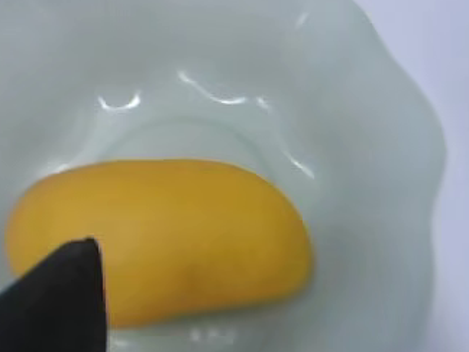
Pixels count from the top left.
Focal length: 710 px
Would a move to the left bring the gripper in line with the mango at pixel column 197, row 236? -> yes
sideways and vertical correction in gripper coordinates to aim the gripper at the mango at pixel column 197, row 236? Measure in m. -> left 0.034, then down 0.065
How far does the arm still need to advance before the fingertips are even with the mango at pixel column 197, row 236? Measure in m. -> 0.127
